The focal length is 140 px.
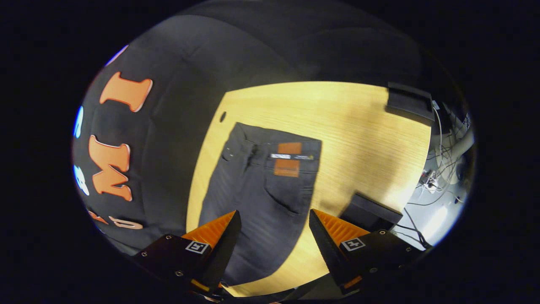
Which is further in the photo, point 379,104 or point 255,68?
point 255,68

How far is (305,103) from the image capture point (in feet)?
0.776

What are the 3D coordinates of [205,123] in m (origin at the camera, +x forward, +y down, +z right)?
(0.609, -0.181, -0.332)

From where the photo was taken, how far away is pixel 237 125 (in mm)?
398

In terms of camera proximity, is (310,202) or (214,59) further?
(214,59)

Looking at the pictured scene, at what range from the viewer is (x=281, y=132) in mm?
247

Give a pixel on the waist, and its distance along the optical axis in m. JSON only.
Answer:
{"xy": [274, 141], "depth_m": 0.244}

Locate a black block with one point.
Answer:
(410,101)

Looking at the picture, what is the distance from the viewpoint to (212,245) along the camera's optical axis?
6.9 cm

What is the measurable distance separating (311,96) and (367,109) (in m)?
0.117

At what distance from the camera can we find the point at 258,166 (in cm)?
25.3

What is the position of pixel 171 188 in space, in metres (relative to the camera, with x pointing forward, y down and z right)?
(0.561, 0.205, -0.540)

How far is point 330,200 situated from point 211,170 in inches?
16.84

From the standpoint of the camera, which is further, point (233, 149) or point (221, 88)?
point (221, 88)

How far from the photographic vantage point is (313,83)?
23.4cm

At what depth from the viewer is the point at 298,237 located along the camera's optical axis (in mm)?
164

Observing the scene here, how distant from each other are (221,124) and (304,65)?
1.745 ft

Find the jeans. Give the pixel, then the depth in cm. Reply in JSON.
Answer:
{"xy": [253, 190], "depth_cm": 25.1}

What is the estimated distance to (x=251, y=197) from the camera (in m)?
0.252

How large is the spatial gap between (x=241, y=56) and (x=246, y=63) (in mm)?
51
